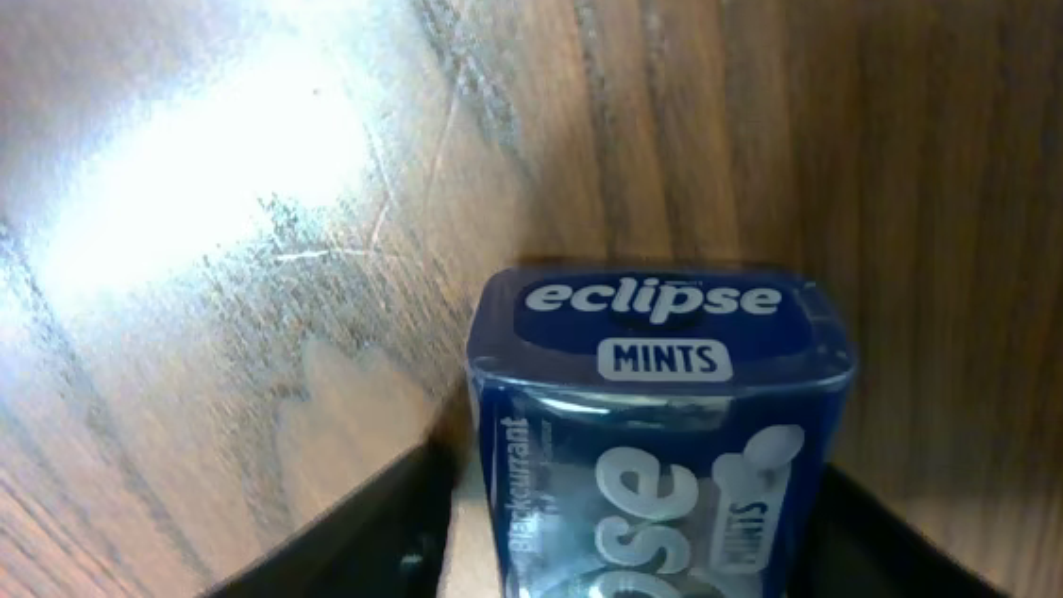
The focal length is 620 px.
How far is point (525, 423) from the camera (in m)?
0.062
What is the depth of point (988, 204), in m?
0.073
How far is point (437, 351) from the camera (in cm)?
8.5
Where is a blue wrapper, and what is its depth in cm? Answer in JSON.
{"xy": [661, 378], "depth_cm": 6.0}
